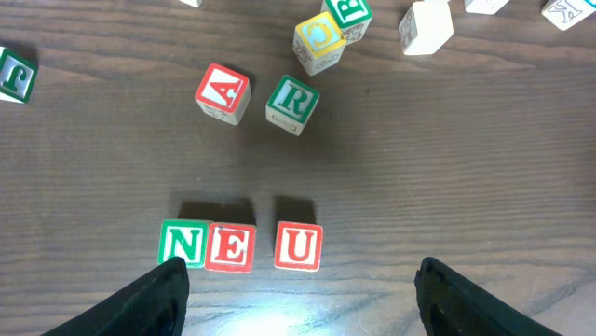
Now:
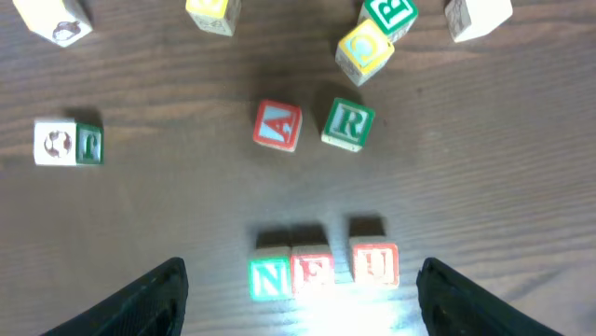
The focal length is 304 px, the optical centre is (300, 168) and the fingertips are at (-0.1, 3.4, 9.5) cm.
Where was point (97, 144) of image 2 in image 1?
[26, 79]
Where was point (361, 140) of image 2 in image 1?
[303, 118]
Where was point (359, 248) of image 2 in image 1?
[285, 226]
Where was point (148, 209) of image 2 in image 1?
[68, 158]
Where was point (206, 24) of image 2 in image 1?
out of view
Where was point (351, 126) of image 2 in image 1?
[295, 103]
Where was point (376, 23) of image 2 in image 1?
[333, 17]
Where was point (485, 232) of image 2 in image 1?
[413, 235]
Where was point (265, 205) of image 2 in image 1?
[196, 174]
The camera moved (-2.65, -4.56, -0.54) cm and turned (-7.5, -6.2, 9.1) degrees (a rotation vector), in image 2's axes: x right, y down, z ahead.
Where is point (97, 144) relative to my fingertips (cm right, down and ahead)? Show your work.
Same point in image 1: (26, 79)
Lens distortion: small
Without the rotation = (26, 79) rotated by (7.5, 6.2, -9.1) degrees = (59, 85)
Shift in y = 85 - 144 = -59 px
Pixels from centre = 85 - 168 = -83 px
Depth = (focal length * move down - pixels from centre * move ahead) / shift = (304 * (-4.56) - (-83) * (-0.54)) / (-59) = (-1386.24 - 44.82) / (-59) = -1431.06 / (-59) = 24.3 cm
Right of the camera ~ -16.5 cm
Down from the camera ~ -2.0 cm
From the fingertips = (right, down, depth) - fingertips = (-16.5, -2.0, 24.3) - (-0.1, 3.4, 9.5) = (-16.4, -5.4, 14.8) cm
Between the fingers? no
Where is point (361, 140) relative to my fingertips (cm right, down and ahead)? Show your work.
Same point in image 1: (303, 118)
Lens distortion: small
Without the rotation = (303, 118) rotated by (7.5, 6.2, -9.1) degrees = (325, 73)
Shift in y = 73 - 140 = -67 px
Pixels from centre = 73 - 168 = -95 px
Depth = (focal length * move down - pixels from centre * move ahead) / shift = (304 * (-4.56) - (-95) * (-0.54)) / (-67) = (-1386.24 - 51.3) / (-67) = -1437.54 / (-67) = 21.5 cm
Right of the camera = (x - centre x) * depth / focal length = (361 - 300) * 21.5 / 304 = 4.3 cm
Down from the camera = (y - centre y) * depth / focal length = (140 - 168) * 21.5 / 304 = -2.0 cm
From the fingertips = (right, down, depth) - fingertips = (4.3, -2.0, 21.5) - (-0.1, 3.4, 9.5) = (4.4, -5.4, 12.0) cm
Between the fingers? no
